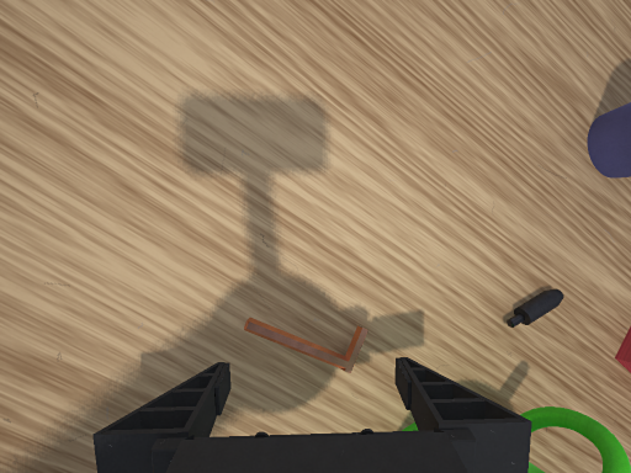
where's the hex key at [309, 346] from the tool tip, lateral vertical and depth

Left by 0.1 centimetres, up by 0.6 centimetres, forward by 1.5 centimetres.

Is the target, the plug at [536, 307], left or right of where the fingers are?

Right.

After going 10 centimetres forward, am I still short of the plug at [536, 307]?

Nope.

